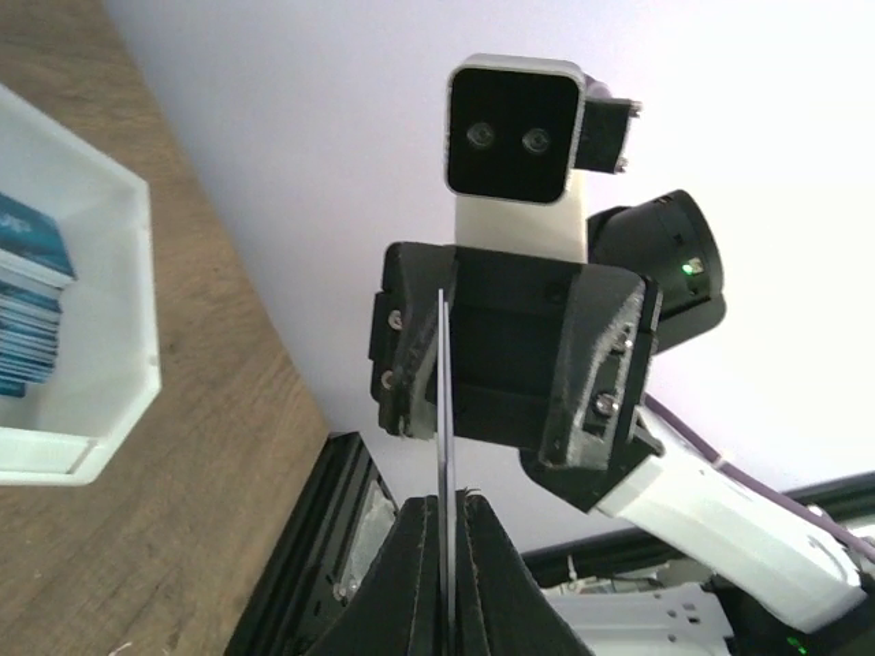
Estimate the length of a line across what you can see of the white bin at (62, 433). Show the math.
True span ≈ 18.9 cm
Edges: (79, 140), (79, 483)
Span in pixels = 483 - 140 = 343 px
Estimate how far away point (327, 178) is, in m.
0.588
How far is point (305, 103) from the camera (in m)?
0.560
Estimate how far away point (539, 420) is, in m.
0.188
